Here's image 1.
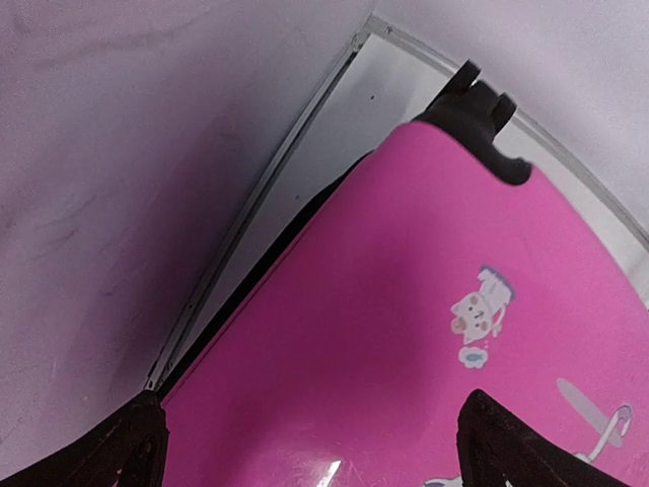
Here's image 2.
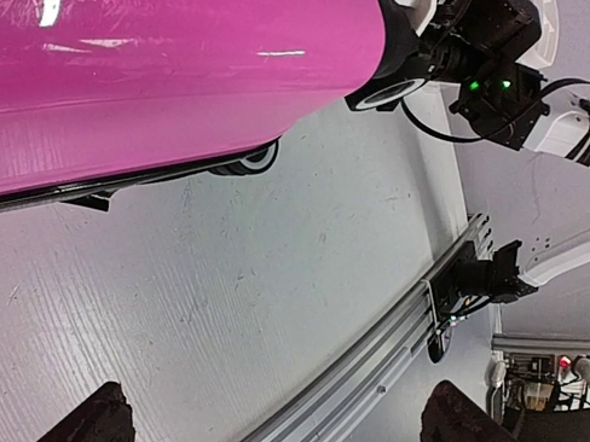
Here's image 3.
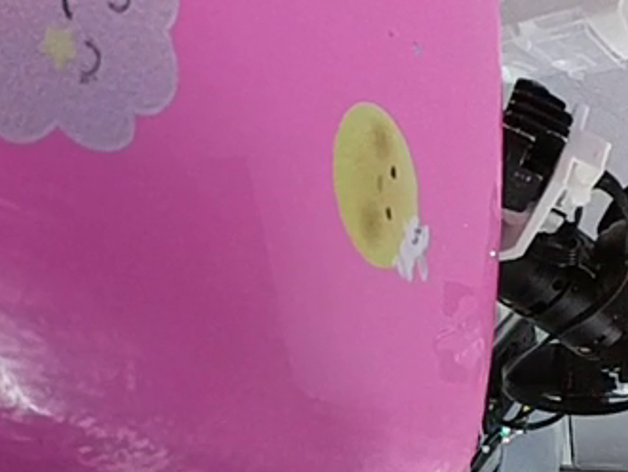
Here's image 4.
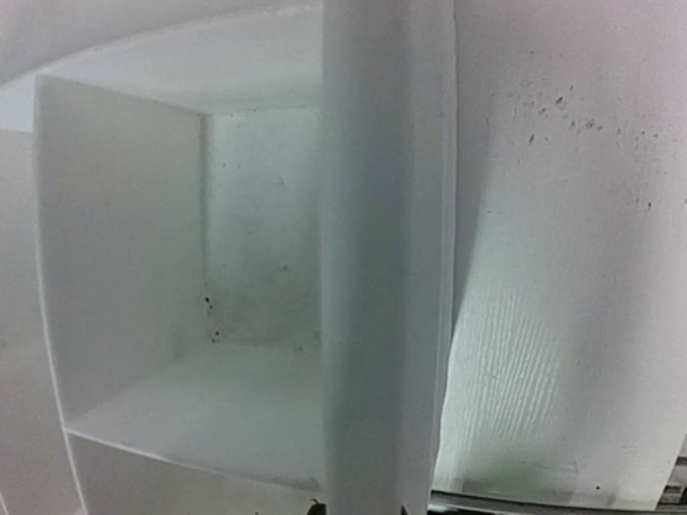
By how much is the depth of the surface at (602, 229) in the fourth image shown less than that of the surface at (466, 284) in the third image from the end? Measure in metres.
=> 0.363 m
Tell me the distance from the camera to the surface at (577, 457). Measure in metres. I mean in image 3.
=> 0.901 m
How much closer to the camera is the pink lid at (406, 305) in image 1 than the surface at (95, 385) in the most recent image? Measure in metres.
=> 0.057 m
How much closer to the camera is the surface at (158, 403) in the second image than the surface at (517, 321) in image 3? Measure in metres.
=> 0.442 m
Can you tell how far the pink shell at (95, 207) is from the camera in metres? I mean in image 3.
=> 0.079 m
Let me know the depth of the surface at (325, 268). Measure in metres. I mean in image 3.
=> 0.106 m
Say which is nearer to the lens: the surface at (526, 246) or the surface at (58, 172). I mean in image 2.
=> the surface at (58, 172)
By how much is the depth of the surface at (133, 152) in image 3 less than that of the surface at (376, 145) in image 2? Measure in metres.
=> 0.463 m
